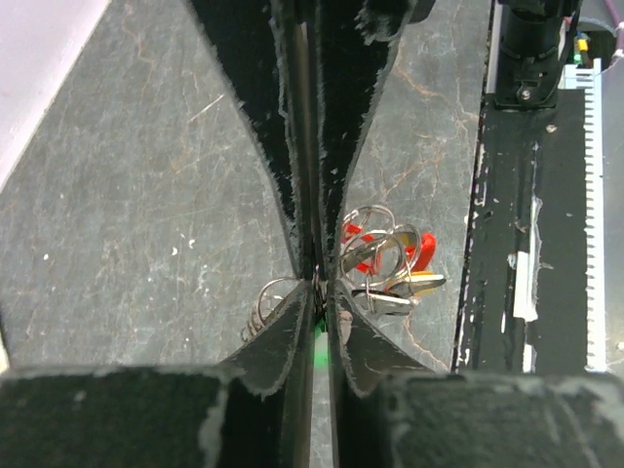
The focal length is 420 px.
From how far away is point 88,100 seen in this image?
716 mm

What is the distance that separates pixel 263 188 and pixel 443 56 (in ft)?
0.99

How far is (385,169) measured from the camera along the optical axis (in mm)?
513

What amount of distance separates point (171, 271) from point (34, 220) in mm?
261

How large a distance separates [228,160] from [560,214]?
1.352 feet

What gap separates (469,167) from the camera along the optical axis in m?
0.49

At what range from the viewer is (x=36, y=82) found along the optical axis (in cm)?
74.1

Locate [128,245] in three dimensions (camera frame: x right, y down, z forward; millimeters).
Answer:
(-244, 15, 566)

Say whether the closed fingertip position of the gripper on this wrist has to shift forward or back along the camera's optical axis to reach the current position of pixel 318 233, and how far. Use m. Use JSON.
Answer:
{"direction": "back", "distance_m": 0.037}

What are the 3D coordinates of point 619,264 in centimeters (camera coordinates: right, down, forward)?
(30.1, 3.0, 39.9)

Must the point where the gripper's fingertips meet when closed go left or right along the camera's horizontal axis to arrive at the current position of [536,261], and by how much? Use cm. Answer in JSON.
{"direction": "right", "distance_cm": 22.6}

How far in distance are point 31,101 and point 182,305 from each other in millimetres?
507

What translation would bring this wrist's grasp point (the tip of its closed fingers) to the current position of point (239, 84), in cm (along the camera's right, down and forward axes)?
(-1.7, -4.9, -6.6)

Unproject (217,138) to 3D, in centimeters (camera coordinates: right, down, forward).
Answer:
(-13.4, -13.5, 60.4)

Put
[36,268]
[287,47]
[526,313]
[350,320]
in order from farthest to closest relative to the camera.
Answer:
[36,268]
[526,313]
[350,320]
[287,47]

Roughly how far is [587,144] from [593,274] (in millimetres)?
154

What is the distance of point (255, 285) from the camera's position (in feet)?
1.62

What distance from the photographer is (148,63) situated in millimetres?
717

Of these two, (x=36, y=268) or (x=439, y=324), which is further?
(x=36, y=268)

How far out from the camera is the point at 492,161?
48.1 centimetres

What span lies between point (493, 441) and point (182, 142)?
2.098 feet

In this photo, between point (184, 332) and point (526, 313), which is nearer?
point (526, 313)

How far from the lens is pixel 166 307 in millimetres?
512

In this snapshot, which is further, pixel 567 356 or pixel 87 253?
pixel 87 253

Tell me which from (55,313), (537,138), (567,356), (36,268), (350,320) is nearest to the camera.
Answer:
(350,320)

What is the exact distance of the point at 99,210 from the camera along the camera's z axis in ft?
1.98

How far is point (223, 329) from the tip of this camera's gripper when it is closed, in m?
0.36
